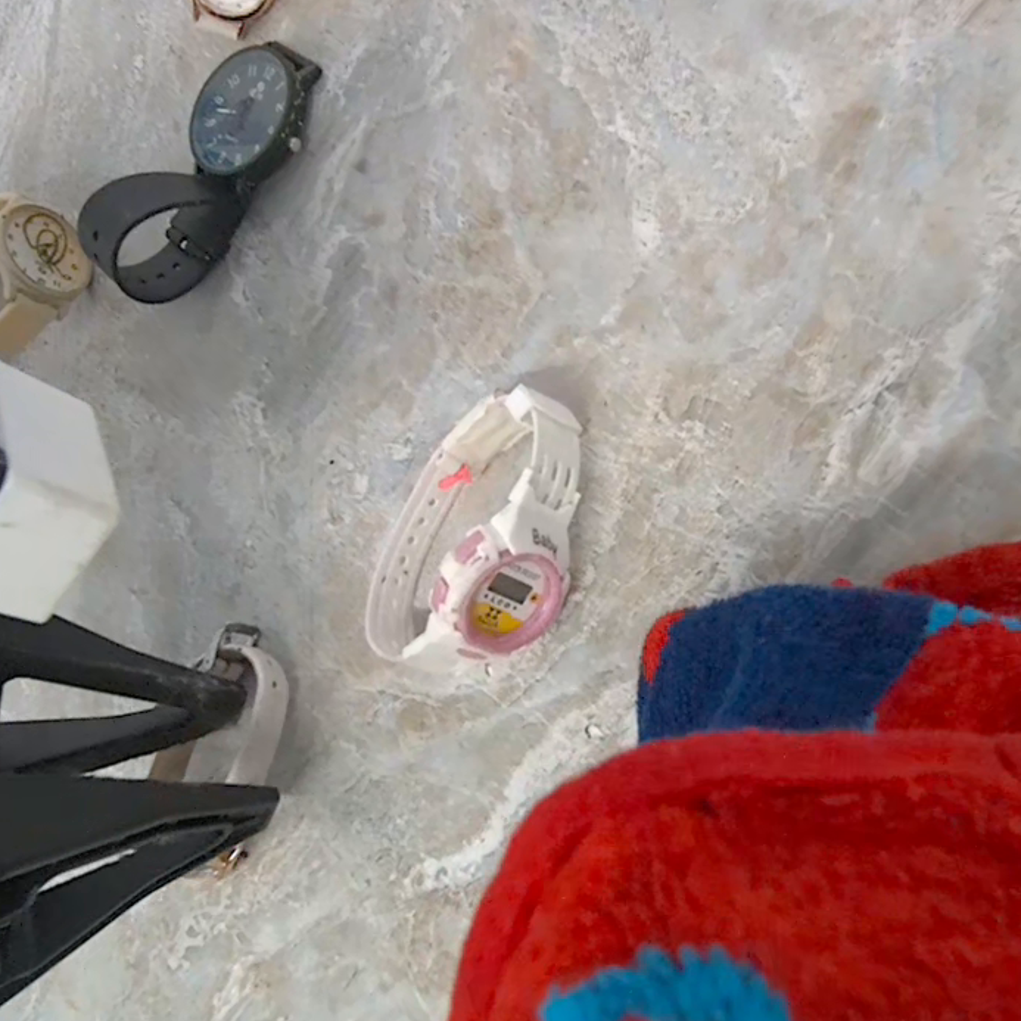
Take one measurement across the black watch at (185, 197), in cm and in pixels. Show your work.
Real size: about 9.0 cm
Opposite edges: (109, 276), (315, 65)
Size in pixels = sqrt((315 - 109)^2 + (276 - 65)^2) = 295 px
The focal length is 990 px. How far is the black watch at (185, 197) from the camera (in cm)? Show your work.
Depth = focal length * real size / size in pixels = 990 * 9.0 / 295 = 30.2 cm
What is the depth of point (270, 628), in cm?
28.6
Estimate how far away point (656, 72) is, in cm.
24.6
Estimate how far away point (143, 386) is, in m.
0.32
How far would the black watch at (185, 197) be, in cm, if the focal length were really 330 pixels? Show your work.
Depth = focal length * real size / size in pixels = 330 * 9.0 / 295 = 10.1 cm
